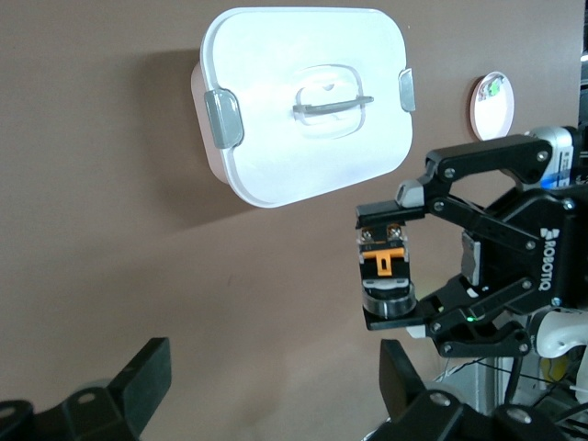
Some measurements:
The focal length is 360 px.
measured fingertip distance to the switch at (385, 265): 10.4 cm
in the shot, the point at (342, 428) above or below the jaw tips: below
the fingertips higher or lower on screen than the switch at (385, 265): lower
